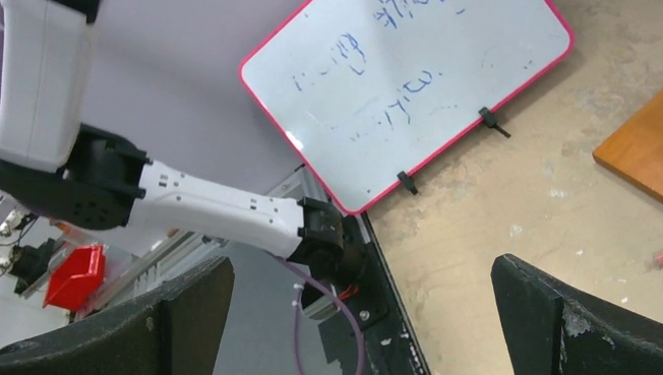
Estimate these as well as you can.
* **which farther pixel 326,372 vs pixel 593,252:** pixel 326,372
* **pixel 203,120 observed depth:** 795 mm
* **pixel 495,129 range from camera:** 653 mm
